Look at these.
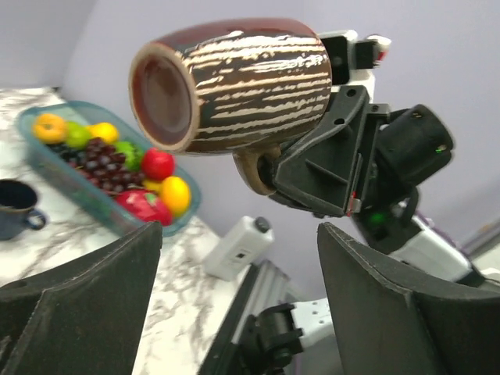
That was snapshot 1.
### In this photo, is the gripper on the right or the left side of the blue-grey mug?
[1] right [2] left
[1] right

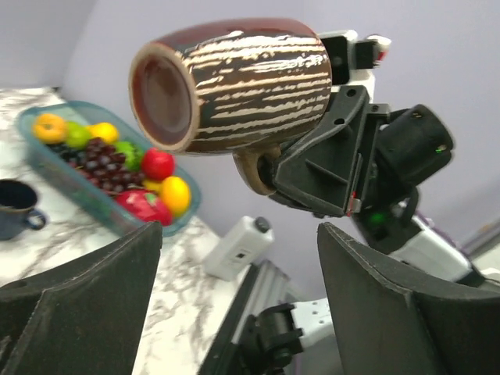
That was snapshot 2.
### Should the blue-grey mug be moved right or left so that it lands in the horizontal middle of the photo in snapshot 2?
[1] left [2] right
[2] right

